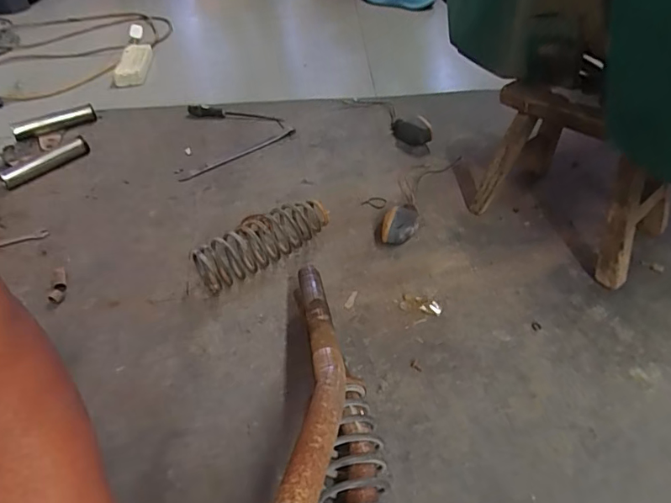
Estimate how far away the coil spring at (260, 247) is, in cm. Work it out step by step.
Endpoints: (197, 274), (323, 206)
Physical size ≈ 22.8 cm
Size in pixels = sqrt((323 - 197)^2 + (274 - 206)^2) = 143 px
Focal length ≈ 480 px
Distance from the camera = focal length * physical size / size in pixels = 480 * 22.8 / 143 = 76.5 cm
